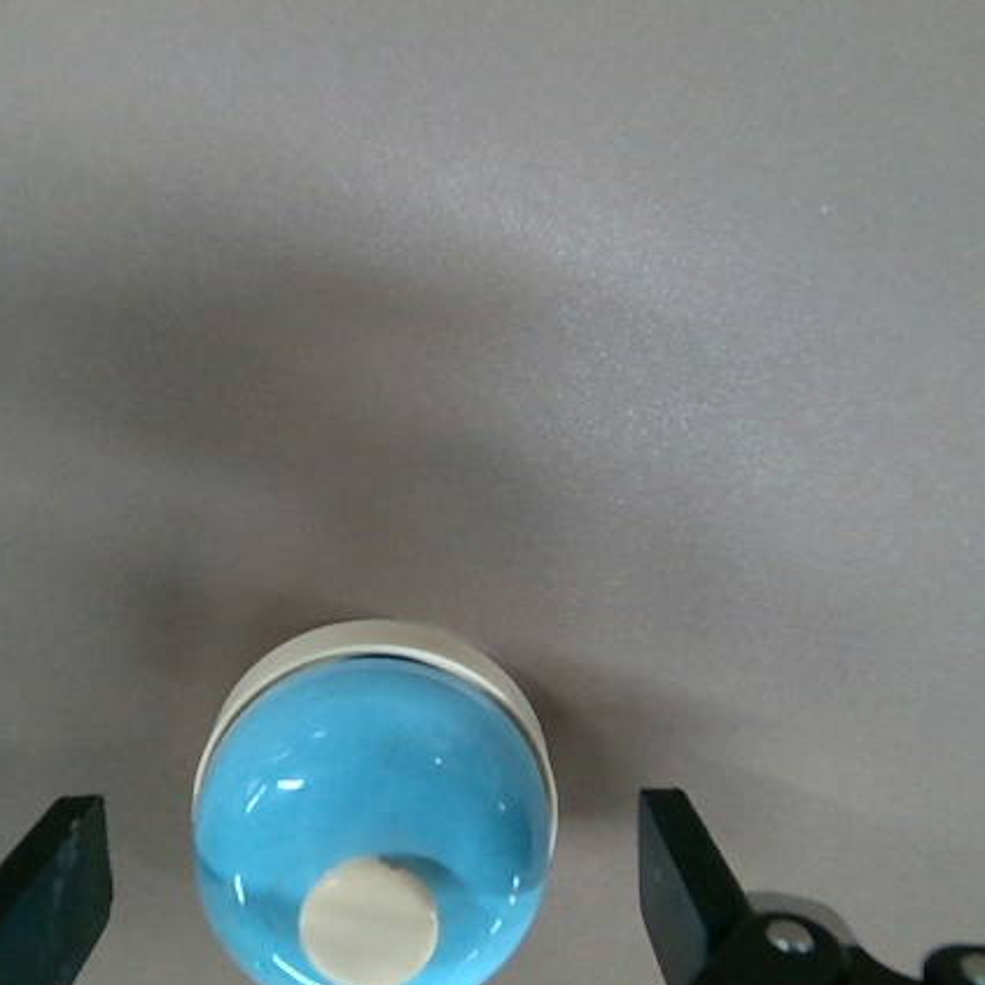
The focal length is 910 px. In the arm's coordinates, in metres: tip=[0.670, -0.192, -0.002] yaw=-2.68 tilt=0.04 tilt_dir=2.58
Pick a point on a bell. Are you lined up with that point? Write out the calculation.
Bell: pixel (369, 848)
Spot straight below the gripper: (372, 808)
Error right in the image ≈ 0.001 m
Error up in the image ≈ 0.014 m (measured in the arm's xy plane; from this camera angle, the point appears below the landing spot)
Image right, in the arm's axes = (cos(yaw), sin(yaw)) = (cos(-2.68), sin(-2.68)) = (-0.895, -0.445)
Image up, in the arm's axes = (-sin(yaw), cos(yaw)) = (0.445, -0.895)
Move = error right * image right + error up * image up = 0.001 * (-0.895, -0.445) + 0.014 * (0.445, -0.895) = (0.005, -0.013) m
New position = tip + move = (0.670, -0.192) + (0.005, -0.013) = (0.675, -0.205) m
Distance to move = sqrt(0.005^2 + (-0.013)^2) = 0.014 m
Lined up (within 0.02 m)? 0.014 < 0.02, so yes
